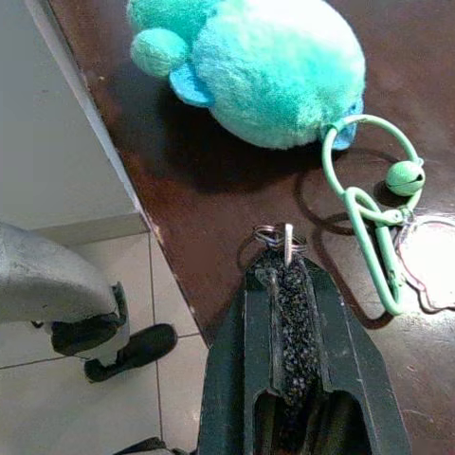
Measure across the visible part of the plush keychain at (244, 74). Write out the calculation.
Physical size ≈ 8.0 cm
Endpoints: (148, 74), (365, 74)
Apparent size = 365 - 148 = 217 px
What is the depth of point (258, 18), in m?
0.13
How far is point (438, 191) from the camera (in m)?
0.15
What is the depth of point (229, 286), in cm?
13.5
